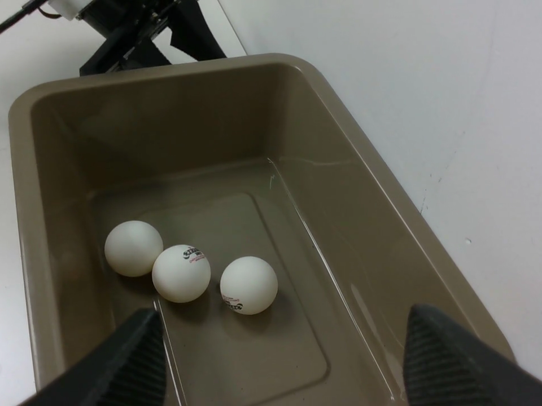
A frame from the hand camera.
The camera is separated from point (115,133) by 38.7cm.
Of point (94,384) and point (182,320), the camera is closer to point (94,384).
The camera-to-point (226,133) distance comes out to 42.7cm.
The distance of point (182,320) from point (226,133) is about 16.1cm.
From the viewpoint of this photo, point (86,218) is 37.8cm away.
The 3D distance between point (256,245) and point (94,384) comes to 31.4cm.
